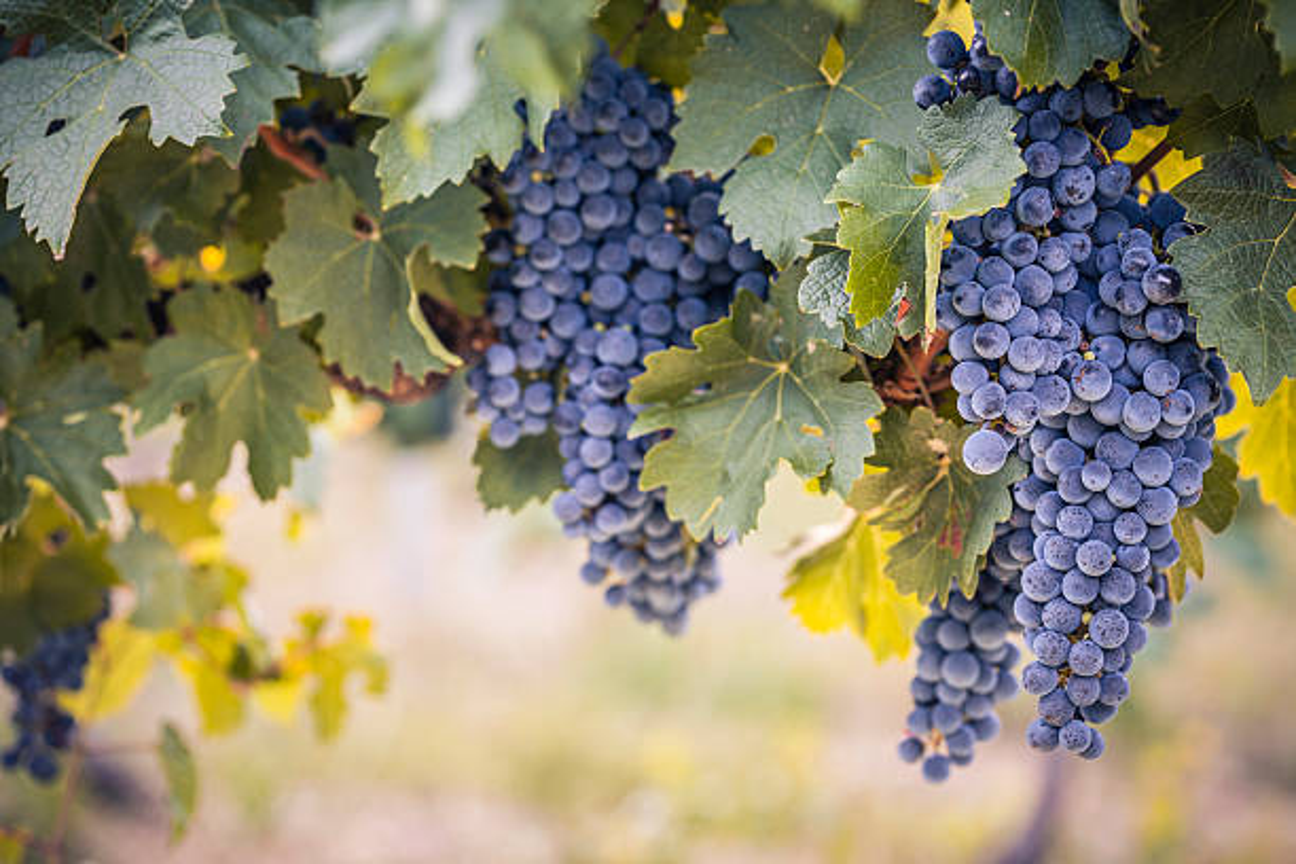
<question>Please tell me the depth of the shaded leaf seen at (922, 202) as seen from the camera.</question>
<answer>17.3 in</answer>
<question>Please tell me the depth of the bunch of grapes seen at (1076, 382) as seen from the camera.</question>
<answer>17.0 in</answer>
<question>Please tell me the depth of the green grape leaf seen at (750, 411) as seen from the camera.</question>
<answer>19.7 in</answer>
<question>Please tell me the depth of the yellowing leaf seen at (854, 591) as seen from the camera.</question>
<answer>22.5 in</answer>
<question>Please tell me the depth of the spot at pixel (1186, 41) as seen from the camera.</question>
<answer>17.0 in</answer>
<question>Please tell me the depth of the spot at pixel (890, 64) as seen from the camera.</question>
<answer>18.8 in</answer>
